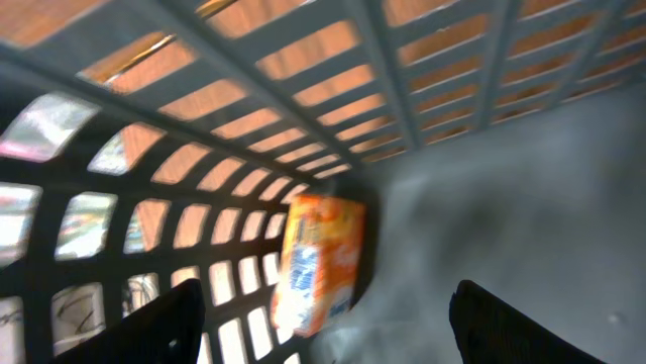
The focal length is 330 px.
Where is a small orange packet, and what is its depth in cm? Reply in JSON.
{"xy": [324, 231], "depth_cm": 18.0}
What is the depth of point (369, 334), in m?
0.211
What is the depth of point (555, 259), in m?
0.182
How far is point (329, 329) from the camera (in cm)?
22.1
